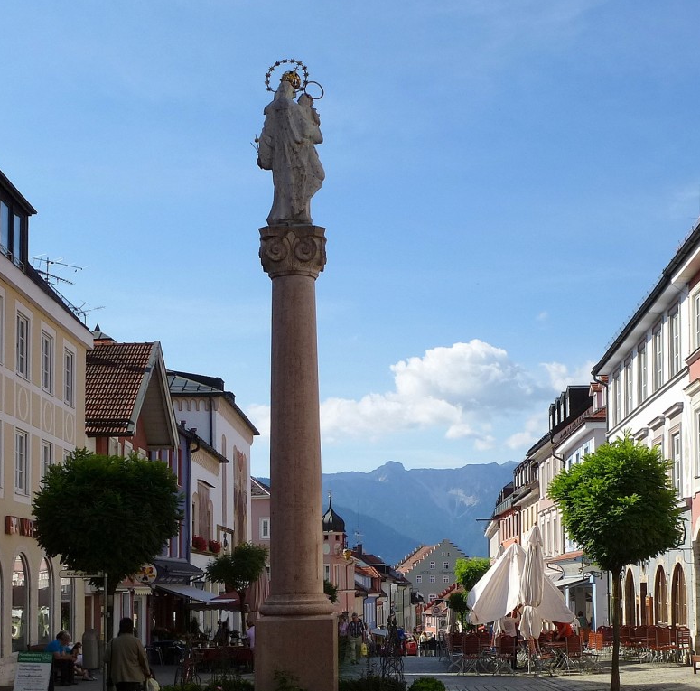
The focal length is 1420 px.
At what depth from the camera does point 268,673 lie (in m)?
14.5

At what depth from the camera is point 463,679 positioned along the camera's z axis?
31906 mm

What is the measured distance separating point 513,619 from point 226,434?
130 feet

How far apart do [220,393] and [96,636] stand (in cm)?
3438

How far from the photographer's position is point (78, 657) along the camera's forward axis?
3662 cm

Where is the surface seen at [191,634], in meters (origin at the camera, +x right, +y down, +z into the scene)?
(-4.86, 8.89, 43.68)

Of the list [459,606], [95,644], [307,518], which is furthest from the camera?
[459,606]

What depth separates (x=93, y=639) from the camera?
33670 mm

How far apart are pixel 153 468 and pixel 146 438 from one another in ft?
73.4

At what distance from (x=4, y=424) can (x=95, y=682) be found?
6.51m

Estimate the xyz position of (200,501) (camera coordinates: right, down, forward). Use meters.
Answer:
(-6.57, 6.89, 62.60)

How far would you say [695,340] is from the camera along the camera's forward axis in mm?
39429

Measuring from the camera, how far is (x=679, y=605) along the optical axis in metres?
41.4

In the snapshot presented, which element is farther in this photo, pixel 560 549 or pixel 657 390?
pixel 560 549

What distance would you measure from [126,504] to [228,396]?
143 ft

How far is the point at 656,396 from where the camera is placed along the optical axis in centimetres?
4568

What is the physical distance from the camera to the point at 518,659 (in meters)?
34.4

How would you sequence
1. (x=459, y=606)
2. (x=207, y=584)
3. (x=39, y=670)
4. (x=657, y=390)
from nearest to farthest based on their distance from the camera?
(x=39, y=670) → (x=657, y=390) → (x=207, y=584) → (x=459, y=606)

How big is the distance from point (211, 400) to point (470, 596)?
1427 inches

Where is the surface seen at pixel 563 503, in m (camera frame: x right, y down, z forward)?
(4.41, 3.27, 29.53)

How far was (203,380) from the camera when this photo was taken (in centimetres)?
7258

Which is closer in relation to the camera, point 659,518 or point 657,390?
point 659,518

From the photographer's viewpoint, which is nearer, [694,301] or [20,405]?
[20,405]
